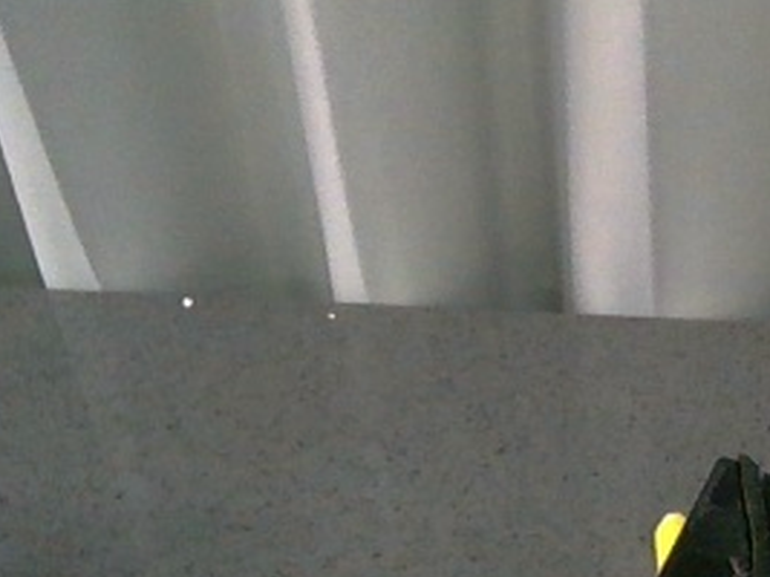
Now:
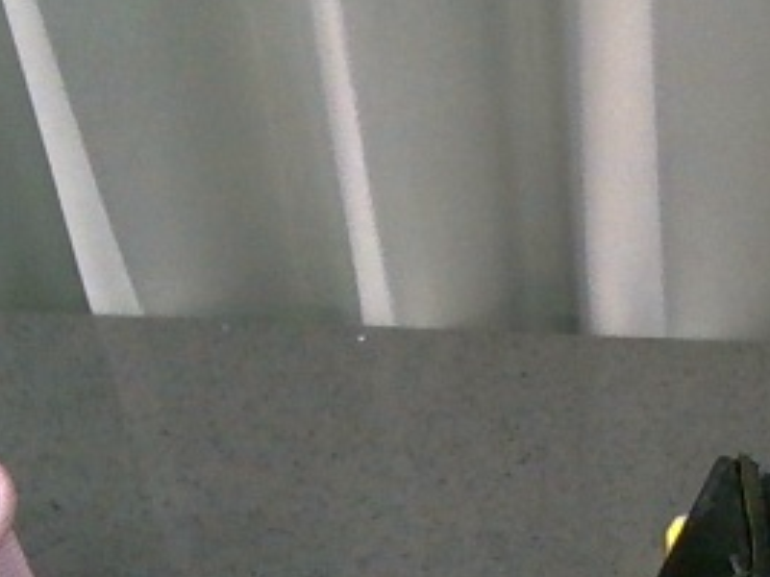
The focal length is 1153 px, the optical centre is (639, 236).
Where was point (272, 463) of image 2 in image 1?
[234, 452]
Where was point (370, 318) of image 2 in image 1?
[341, 294]
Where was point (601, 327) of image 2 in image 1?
[586, 305]
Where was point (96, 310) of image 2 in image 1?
[50, 284]
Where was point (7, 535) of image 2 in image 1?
out of view
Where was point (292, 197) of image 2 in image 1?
[258, 166]
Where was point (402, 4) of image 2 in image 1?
out of view
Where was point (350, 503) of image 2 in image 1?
[317, 497]
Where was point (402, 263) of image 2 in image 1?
[375, 238]
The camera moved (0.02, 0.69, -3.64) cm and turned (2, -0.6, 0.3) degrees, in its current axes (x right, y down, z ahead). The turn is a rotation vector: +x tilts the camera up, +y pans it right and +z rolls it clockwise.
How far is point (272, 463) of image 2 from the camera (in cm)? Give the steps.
Match in image 1: (234, 452)
Lens distortion: small
With the camera's turn undone = (234, 452) rotated by (-2, 0.6, -0.3) degrees = (246, 495)
Shift in y = 495 - 463 = 32 px
Pixels from centre = 495 - 236 = 259 px
Depth = (focal length * move down - pixels from centre * move ahead) / shift = (1153 * 0.69 - 259 * (-3.64)) / 32 = (795.57 - (-942.76)) / 32 = 1738.33 / 32 = 54.3 cm
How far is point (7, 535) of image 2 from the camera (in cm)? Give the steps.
Match in image 1: out of view, so can't triangulate
Estimated depth ~ 37.7 cm
